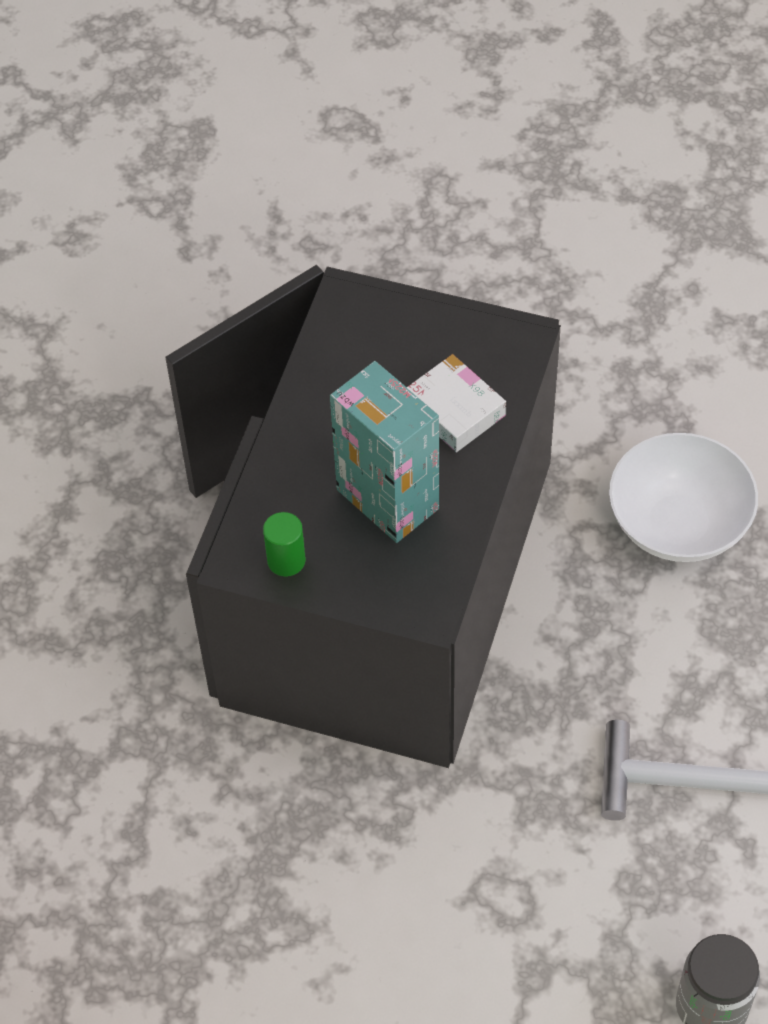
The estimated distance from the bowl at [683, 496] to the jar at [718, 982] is 0.65 meters.
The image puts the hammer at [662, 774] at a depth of 2.37 meters.
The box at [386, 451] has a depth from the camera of 2.11 meters.
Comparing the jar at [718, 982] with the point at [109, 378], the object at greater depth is the point at [109, 378].
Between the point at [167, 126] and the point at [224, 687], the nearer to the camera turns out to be the point at [224, 687].
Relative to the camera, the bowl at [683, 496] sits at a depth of 2.58 meters.
